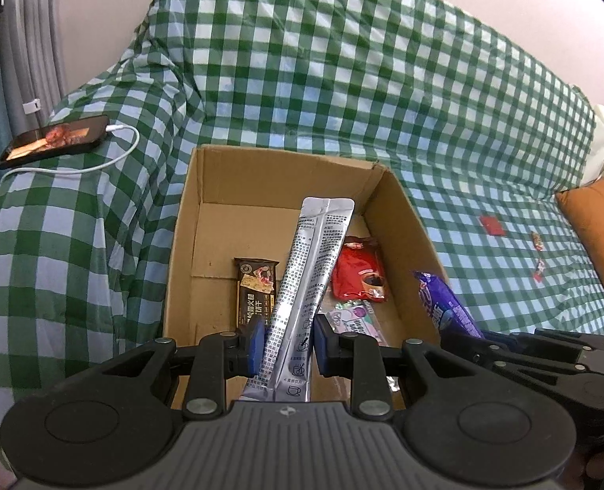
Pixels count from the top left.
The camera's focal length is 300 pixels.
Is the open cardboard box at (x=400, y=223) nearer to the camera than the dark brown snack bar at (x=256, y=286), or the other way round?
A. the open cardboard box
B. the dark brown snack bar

B

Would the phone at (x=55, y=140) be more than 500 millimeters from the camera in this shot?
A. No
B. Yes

A

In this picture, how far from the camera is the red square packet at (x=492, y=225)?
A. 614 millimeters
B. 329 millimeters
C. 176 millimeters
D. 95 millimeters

A

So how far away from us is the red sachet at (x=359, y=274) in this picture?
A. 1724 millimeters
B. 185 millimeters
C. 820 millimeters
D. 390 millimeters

D

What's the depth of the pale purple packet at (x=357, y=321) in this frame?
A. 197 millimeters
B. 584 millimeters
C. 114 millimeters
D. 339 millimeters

D

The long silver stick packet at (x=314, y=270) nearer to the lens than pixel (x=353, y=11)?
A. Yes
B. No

A

